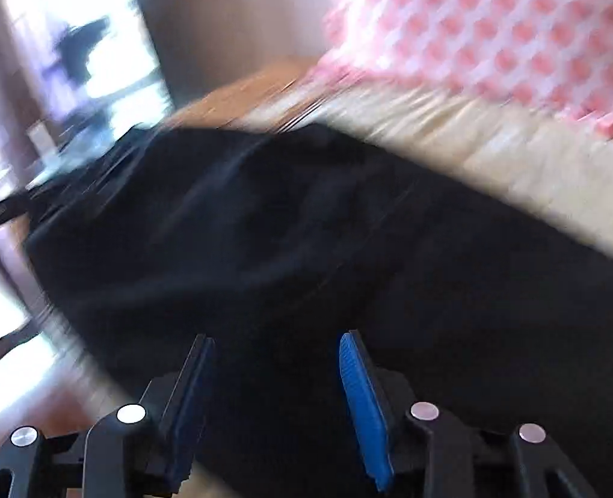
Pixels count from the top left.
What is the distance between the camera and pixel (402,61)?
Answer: 43.5 cm
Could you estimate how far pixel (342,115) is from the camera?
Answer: 40.4 cm
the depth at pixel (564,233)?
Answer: 19.9 cm
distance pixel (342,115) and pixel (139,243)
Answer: 26.8 cm
